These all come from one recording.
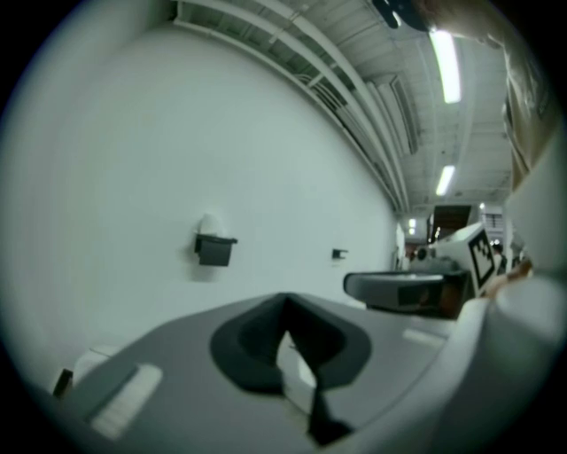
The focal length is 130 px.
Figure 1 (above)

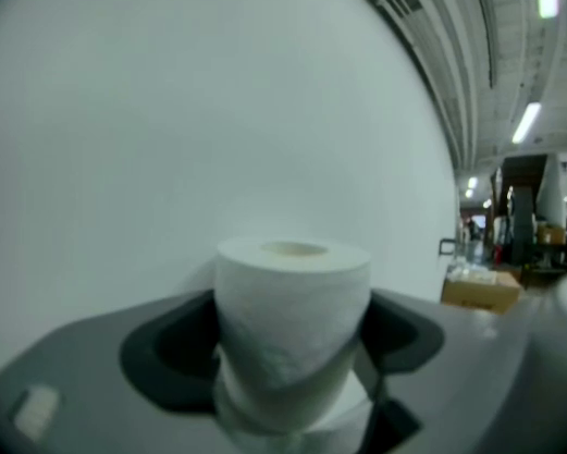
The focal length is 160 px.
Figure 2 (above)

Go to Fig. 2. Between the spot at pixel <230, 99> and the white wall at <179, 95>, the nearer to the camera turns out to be the white wall at <179, 95>.
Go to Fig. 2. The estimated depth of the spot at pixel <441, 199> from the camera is seventy-three centimetres.
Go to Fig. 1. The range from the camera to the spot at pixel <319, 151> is one hundred eight centimetres.
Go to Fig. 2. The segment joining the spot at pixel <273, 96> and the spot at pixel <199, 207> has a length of twelve centimetres.
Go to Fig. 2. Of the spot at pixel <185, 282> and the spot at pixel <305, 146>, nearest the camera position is the spot at pixel <185, 282>.
